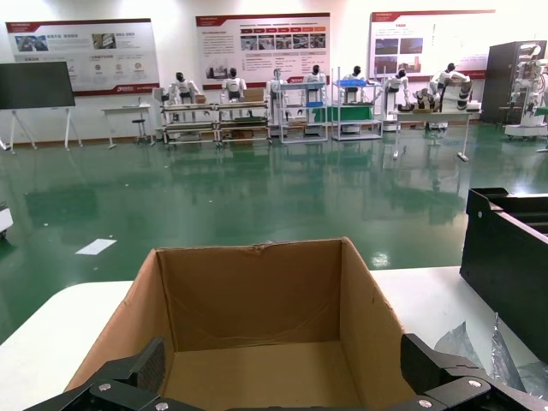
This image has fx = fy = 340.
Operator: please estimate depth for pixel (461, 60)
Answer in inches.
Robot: ~251.0 inches
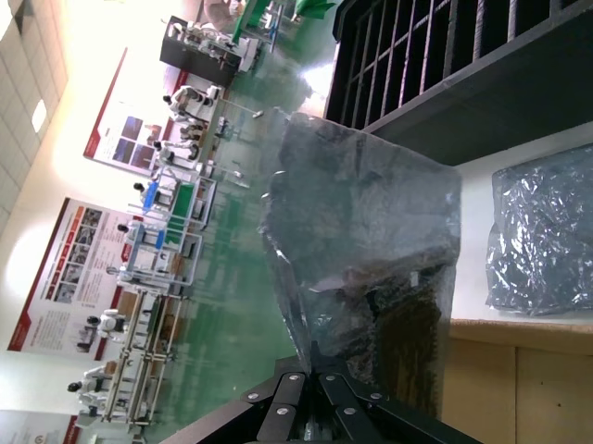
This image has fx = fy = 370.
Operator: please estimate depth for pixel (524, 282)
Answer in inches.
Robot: ~15.0 inches
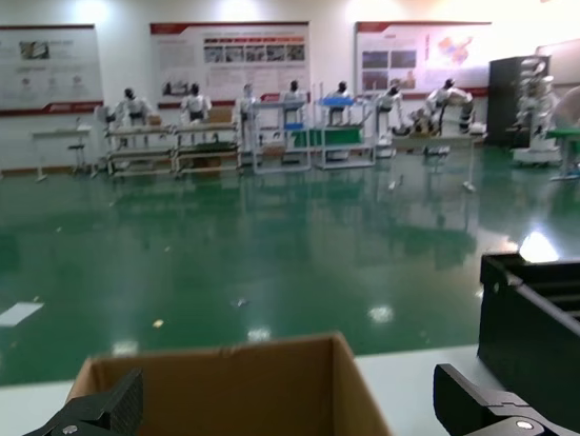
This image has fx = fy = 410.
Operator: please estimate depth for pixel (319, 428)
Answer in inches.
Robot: ~17.4 inches
